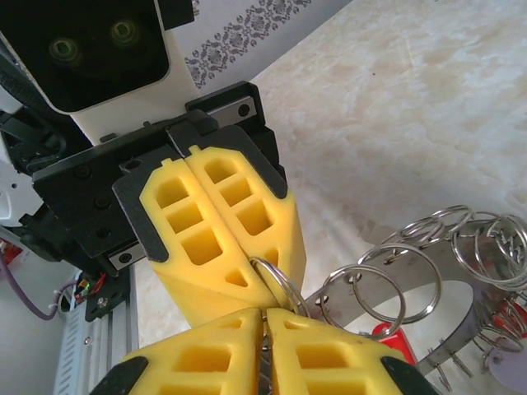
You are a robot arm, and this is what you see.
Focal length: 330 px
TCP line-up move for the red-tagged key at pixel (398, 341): Right 9.5 centimetres, down 11.6 centimetres.
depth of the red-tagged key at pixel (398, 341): 22.7 centimetres.
